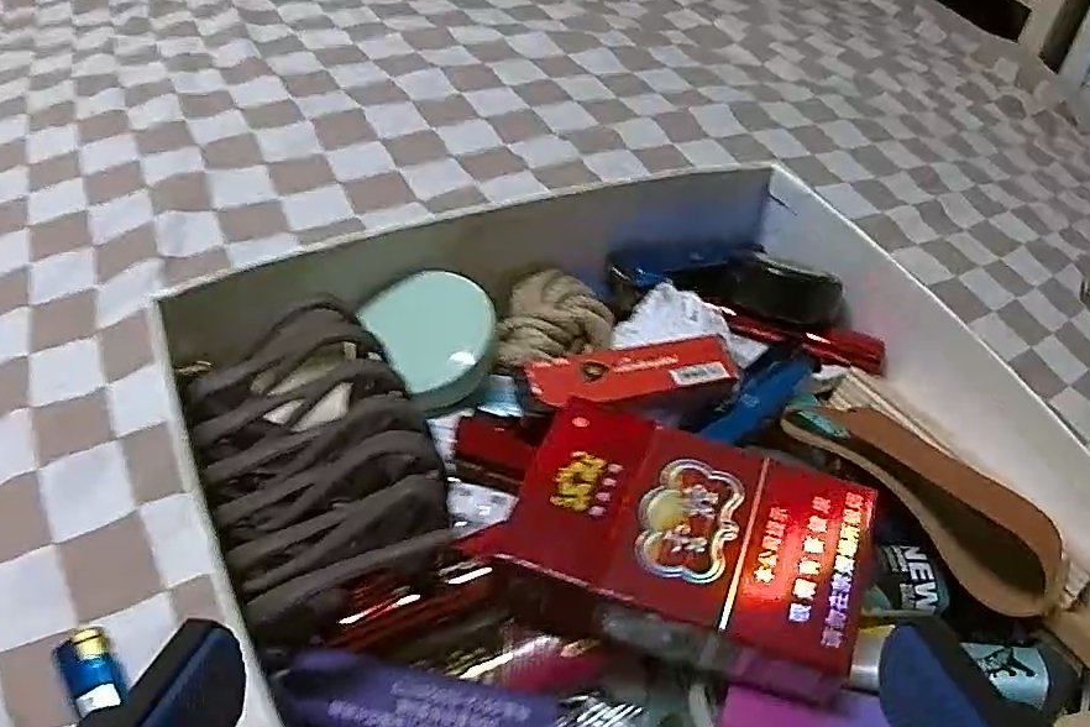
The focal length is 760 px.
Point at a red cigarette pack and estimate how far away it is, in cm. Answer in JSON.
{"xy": [732, 544], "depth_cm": 17.7}
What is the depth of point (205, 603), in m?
0.26
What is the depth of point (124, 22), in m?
0.55
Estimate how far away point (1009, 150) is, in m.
0.65
